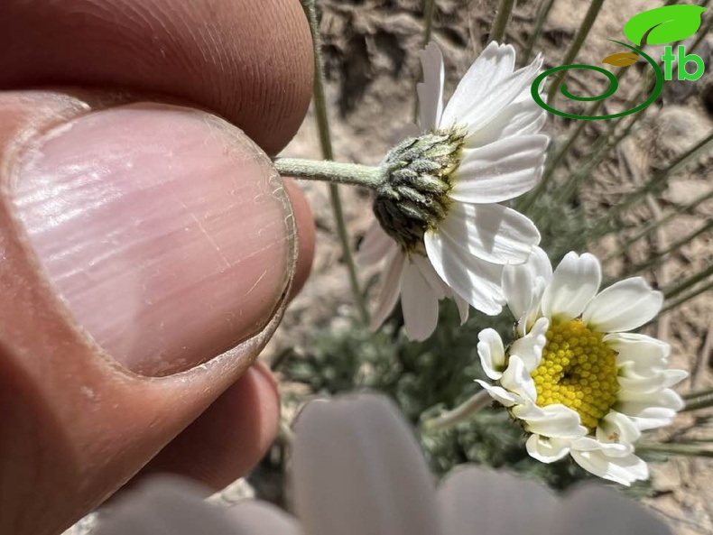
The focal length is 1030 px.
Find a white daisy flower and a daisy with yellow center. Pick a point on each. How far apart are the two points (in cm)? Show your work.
White daisy flower: at (458, 191), depth ≈ 8.3 cm
Daisy with yellow center: at (582, 364), depth ≈ 8.8 cm
Offset in the image plane ≈ 1.8 cm
Depth offset = 8.8 − 8.3 = 0.5 cm
Total distance = √(offset in the image plane² + depth offset²) = √(1.8² + 0.5²) = 1.9 cm
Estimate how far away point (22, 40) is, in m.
0.077
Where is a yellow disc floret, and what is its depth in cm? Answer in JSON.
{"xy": [577, 372], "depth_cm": 8.8}
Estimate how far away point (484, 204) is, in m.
0.082
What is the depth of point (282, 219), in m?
0.081
